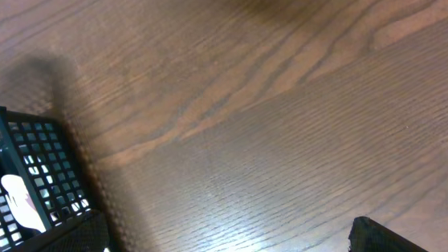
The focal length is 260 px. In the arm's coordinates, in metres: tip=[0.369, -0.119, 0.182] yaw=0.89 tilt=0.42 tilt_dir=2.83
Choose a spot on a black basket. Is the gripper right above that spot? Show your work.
Black basket: pixel (21, 147)
Spot straight below the gripper: (255, 164)
Error right in the picture: about -0.223 m
Error up in the picture: about 0.019 m
Picture right, in the arm's axes = (cos(yaw), sin(yaw)) = (cos(0.89), sin(0.89)) = (0.629, 0.777)
Picture up, in the arm's axes = (-sin(yaw), cos(yaw)) = (-0.777, 0.629)
Move = error right * picture right + error up * picture up = -0.223 * (0.629, 0.777) + 0.019 * (-0.777, 0.629) = (-0.155, -0.161) m
Target = tip + move = (0.369, -0.119) + (-0.155, -0.161) = (0.214, -0.280) m
Length of the move = sqrt((-0.155)^2 + (-0.161)^2) = 0.223 m
Lined up (within 0.02 m)? 0.223 >= 0.02, so no
